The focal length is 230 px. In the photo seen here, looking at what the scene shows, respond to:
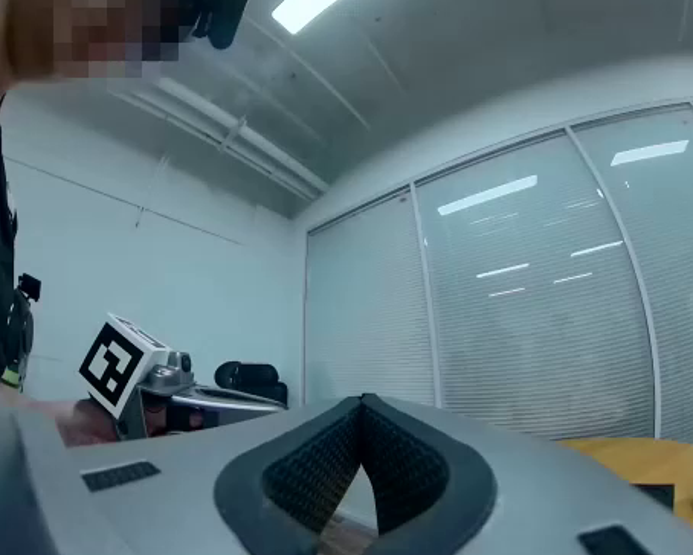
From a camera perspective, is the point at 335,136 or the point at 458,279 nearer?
the point at 458,279

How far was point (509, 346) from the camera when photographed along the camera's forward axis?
0.96 meters

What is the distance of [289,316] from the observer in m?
2.05

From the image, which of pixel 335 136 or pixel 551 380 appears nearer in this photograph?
pixel 551 380

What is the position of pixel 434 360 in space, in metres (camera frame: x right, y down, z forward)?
(0.479, 0.457, 1.170)

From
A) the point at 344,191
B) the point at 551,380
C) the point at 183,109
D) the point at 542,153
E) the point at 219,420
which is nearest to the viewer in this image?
the point at 219,420

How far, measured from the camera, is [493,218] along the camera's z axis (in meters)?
1.16

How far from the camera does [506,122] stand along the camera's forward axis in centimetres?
119.1

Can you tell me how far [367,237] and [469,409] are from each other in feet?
4.32

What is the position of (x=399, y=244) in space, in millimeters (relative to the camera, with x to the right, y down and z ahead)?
(353, -223, 1523)

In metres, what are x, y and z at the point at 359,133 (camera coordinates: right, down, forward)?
(0.115, -1.444, 2.105)

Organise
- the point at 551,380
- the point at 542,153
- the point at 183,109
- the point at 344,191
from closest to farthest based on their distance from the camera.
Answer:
the point at 551,380 < the point at 542,153 < the point at 183,109 < the point at 344,191

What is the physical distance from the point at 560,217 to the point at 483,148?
0.67 meters

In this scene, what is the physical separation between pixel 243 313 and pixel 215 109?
1557mm

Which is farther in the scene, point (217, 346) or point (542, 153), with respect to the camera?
point (217, 346)

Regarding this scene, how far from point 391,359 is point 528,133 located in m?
1.68

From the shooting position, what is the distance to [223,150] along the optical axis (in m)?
1.59

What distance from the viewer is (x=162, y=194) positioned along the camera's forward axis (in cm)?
152.9

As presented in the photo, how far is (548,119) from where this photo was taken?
1000 mm

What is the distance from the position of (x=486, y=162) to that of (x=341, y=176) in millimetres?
1278

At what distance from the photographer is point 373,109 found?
6.847 ft

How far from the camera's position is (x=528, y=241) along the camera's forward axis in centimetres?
100.7

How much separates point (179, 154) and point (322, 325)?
1946mm
